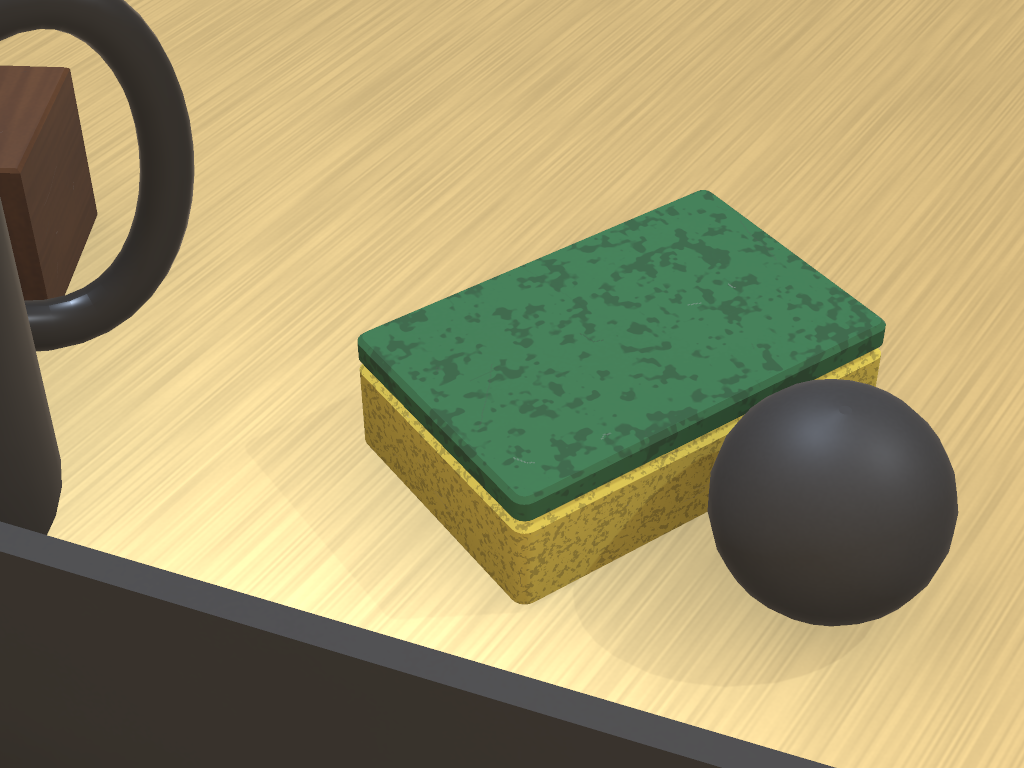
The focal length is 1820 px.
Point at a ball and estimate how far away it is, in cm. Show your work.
Pixel: (832, 502)
Endpoints: (708, 502), (957, 502)
Size in pixels = 957 - 708 = 249 px
Actual size ~ 4.2 cm
Depth = focal length * actual size / size in pixels = 1820 * 4.2 / 249 = 30.7 cm
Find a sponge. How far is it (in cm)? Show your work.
Pixel: (600, 385)
Endpoints: (409, 488), (820, 273)
Size in pixels = sqrt((820 - 409)**2 + (488 - 273)**2) = 464 px
Actual size ~ 9.0 cm
Depth = focal length * actual size / size in pixels = 1820 * 9.0 / 464 = 35.3 cm
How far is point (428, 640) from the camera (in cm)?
32.1
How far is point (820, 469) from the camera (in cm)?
29.7
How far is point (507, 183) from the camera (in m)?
0.43
